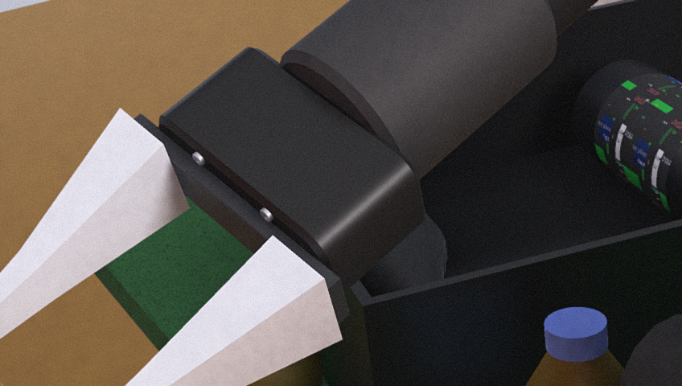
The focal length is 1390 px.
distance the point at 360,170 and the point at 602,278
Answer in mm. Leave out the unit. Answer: 372
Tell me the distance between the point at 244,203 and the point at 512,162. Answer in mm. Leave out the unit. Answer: 758
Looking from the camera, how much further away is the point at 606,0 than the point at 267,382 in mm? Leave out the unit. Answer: 3172
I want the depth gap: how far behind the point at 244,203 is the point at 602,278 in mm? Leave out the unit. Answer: 332
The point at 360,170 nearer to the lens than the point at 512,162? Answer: yes
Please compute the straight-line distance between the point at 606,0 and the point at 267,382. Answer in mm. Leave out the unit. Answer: 3342
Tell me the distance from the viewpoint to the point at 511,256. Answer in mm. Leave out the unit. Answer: 1024
